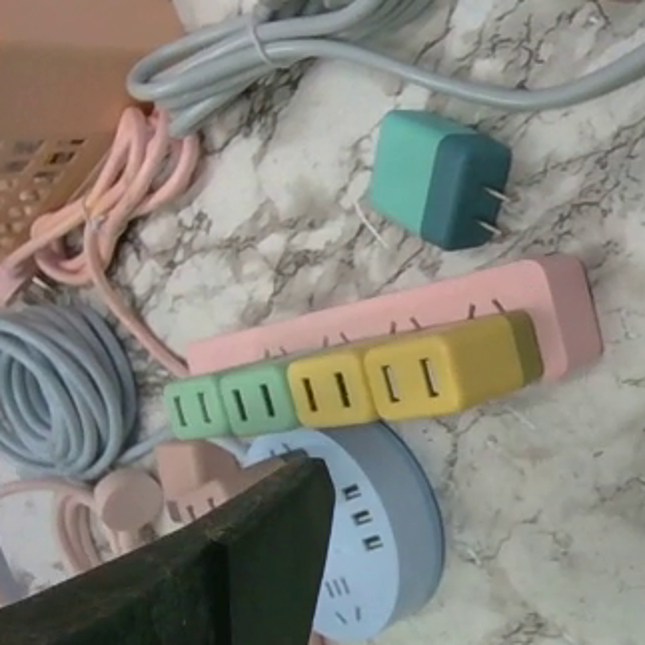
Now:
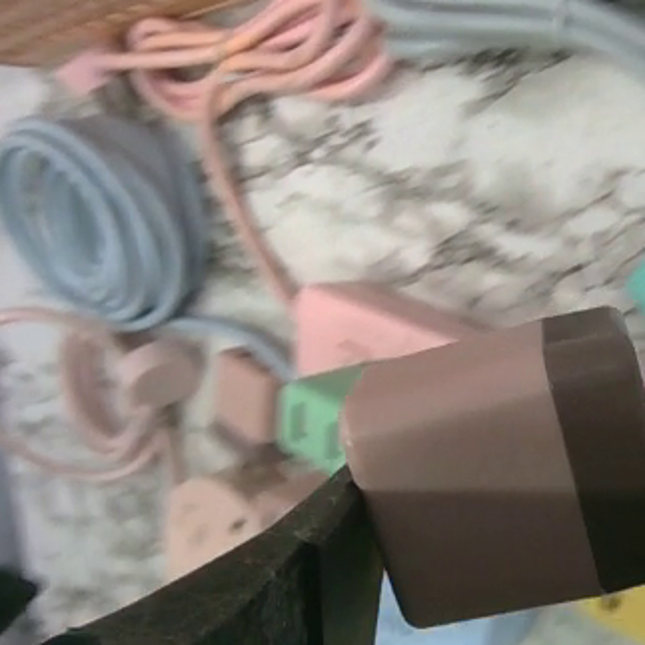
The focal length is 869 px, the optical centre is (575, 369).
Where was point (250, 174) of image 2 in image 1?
[143, 301]
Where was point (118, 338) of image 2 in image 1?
[87, 486]
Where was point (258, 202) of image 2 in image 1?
[155, 319]
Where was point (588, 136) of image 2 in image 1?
[330, 130]
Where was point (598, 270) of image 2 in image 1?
[369, 219]
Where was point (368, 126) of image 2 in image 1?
[202, 213]
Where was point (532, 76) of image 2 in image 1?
[283, 112]
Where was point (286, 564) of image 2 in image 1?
on the gripper
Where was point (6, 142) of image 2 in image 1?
out of view
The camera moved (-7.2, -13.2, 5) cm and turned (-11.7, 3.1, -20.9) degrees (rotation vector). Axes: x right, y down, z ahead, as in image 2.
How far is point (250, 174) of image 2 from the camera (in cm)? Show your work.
Same point in image 1: (143, 301)
Lens distortion: small
With the camera's turn undone = (143, 301) rotated by (11.7, -3.1, 20.9) degrees = (148, -59)
Disparity in y = -59 - 174 = -233 px
Pixels from centre = -59 - 369 = -428 px
Depth = (focal length * move down - pixels from centre * move ahead) / disparity = (869 * (-13.2) - (-428) * 5) / (-233) = (-11470.8 - (-2140)) / (-233) = -9330.8 / (-233) = 40.0 cm
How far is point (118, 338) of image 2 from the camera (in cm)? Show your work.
Same point in image 1: (87, 486)
Lens distortion: small
With the camera's turn undone = (87, 486) rotated by (11.7, -3.1, 20.9) degrees = (39, 113)
Disparity in y = 113 - 338 = -225 px
Pixels from centre = 113 - 369 = -256 px
Depth = (focal length * move down - pixels from centre * move ahead) / disparity = (869 * (-13.2) - (-256) * 5) / (-225) = (-11470.8 - (-1280)) / (-225) = -10190.8 / (-225) = 45.3 cm
